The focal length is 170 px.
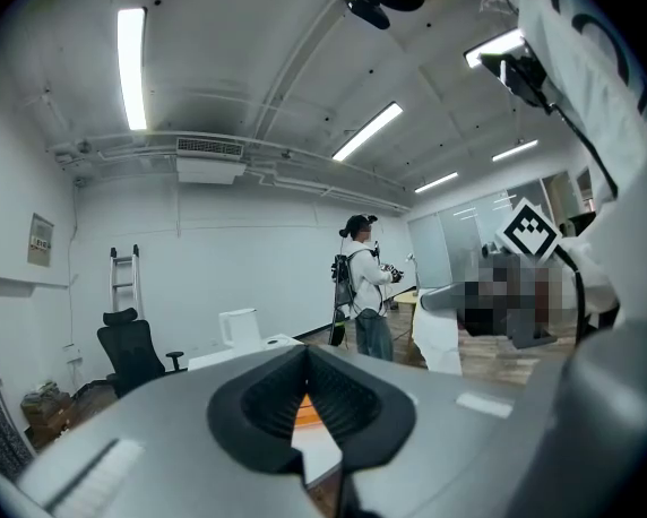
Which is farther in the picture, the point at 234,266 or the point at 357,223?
the point at 234,266

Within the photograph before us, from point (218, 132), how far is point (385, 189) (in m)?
4.234

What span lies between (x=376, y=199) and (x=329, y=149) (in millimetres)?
1540

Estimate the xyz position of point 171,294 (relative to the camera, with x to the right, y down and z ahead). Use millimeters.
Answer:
(-1961, 455, 1696)

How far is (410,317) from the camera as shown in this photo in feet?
9.289

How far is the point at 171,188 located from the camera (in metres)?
1.838

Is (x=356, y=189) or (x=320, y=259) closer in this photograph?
(x=320, y=259)

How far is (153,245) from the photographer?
163.1cm

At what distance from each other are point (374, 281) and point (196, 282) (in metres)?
2.198

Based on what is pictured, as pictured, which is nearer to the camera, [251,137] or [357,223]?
[357,223]

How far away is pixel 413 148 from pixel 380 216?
1.922 m

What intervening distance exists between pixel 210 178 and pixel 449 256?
18.354 feet

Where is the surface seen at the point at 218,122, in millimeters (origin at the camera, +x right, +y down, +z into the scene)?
(-1323, -1829, 1667)

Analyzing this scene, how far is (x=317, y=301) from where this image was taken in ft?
9.868

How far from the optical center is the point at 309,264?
304.1cm

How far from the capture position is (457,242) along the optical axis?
401.1 cm

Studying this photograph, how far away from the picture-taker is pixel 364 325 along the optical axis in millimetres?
1262

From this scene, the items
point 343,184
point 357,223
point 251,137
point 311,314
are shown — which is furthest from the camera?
point 343,184

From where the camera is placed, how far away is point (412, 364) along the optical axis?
145.4cm

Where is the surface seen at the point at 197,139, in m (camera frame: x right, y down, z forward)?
(-1.379, -1.377, 1.405)

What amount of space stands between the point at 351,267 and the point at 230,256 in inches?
71.68

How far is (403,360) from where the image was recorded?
5.145ft

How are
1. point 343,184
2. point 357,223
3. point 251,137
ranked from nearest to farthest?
point 357,223 → point 251,137 → point 343,184
